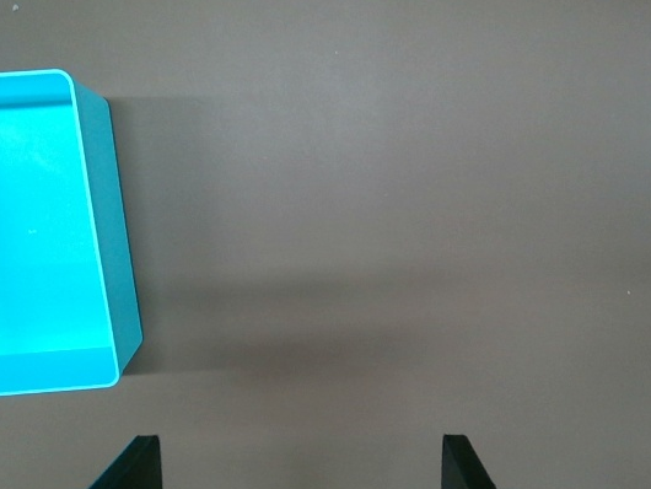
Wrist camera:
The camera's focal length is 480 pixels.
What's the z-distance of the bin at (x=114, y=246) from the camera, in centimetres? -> 52.8 cm
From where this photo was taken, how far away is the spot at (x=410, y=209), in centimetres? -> 57.9 cm
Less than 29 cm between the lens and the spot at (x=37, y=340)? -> no
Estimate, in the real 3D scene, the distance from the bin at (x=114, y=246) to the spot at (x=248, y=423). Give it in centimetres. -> 28.2 cm
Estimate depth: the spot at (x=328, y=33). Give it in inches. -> 21.5 in
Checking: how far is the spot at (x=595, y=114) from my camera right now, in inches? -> 22.3 in
